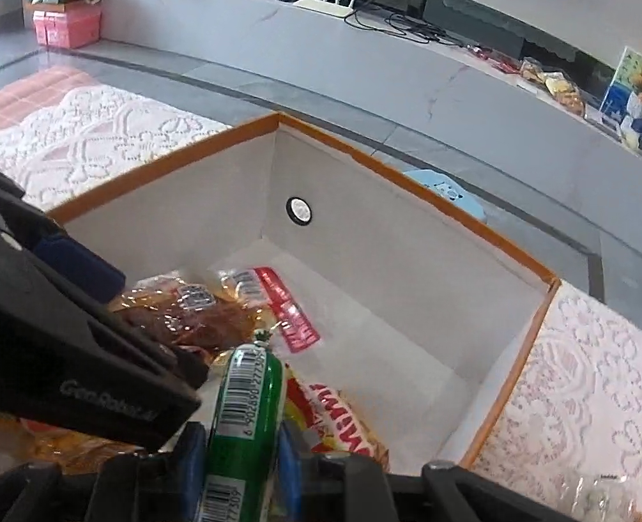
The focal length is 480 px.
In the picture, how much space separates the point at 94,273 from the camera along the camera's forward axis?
186 millimetres

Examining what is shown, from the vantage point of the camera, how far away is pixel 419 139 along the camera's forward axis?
5.197 ft

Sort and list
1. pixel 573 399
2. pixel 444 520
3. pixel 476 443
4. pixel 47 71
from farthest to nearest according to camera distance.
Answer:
pixel 47 71
pixel 573 399
pixel 476 443
pixel 444 520

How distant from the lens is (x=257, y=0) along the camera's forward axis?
154.3 centimetres

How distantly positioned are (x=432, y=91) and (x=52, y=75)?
48.33 inches

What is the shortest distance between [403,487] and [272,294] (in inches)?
5.83

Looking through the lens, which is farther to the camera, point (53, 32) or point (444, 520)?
point (53, 32)

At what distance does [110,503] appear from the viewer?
6.7 centimetres

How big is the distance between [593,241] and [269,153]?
4.646 feet

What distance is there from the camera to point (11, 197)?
15.3cm

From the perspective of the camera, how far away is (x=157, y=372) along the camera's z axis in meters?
0.116

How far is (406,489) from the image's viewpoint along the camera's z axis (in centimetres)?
8.8

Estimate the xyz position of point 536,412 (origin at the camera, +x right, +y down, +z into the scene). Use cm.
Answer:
(16.8, 10.8, 32.6)

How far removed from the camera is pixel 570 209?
1500mm

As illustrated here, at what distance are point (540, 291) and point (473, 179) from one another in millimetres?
1300

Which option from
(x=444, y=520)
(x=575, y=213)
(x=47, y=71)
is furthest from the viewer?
(x=575, y=213)

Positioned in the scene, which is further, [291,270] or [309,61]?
[309,61]

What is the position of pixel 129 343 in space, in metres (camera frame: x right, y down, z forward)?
(-0.053, 0.022, 0.124)

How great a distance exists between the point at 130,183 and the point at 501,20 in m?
1.721

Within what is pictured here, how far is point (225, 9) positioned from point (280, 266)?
1588 mm

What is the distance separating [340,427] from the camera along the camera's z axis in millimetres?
211

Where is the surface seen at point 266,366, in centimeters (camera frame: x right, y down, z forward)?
(-1.6, 3.1, 14.0)

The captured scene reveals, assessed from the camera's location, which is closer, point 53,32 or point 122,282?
point 122,282
